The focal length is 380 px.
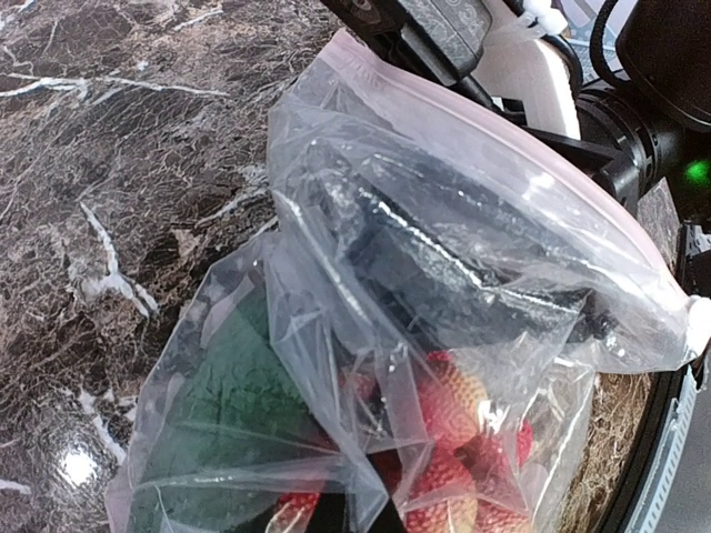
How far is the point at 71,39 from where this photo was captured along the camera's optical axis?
0.178 meters

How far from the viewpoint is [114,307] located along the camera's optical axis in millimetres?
154

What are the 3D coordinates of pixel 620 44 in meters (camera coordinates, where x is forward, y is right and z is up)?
(0.106, 0.109, 0.089)

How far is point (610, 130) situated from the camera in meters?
0.112

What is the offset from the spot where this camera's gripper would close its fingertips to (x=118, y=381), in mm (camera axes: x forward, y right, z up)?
(53, -105, 3)

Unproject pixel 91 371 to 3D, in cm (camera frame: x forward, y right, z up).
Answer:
(14.2, -11.6, -4.7)

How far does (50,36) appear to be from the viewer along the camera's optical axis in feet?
0.565

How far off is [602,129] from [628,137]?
0.012 m

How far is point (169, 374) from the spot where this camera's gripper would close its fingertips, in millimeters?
104

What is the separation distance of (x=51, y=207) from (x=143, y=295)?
72mm

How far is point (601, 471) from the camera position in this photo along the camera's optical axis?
232mm

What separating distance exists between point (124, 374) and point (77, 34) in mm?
225

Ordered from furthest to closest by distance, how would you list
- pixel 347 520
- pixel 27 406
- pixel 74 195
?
pixel 74 195 > pixel 27 406 > pixel 347 520

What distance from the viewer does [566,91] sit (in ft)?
0.322

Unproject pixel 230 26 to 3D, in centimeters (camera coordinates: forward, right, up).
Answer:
(22.5, -8.2, 17.1)

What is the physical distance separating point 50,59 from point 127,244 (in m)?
0.151

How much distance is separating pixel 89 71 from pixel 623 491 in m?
0.525

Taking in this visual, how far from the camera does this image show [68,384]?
0.446 ft

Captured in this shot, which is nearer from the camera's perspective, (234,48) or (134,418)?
(134,418)

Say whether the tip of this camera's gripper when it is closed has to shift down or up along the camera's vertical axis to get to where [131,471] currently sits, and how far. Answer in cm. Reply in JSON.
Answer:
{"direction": "down", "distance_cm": 3.7}

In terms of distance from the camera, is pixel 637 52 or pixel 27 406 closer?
pixel 637 52

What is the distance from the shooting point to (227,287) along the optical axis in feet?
0.576

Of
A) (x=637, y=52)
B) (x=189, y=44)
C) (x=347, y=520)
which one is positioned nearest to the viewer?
(x=347, y=520)

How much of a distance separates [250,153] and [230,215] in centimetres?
4.0

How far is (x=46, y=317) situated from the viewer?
14.0cm

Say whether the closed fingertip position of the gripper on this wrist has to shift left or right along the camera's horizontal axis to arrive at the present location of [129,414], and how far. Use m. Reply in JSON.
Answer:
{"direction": "left", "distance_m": 0.100}

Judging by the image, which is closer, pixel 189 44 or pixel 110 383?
pixel 110 383
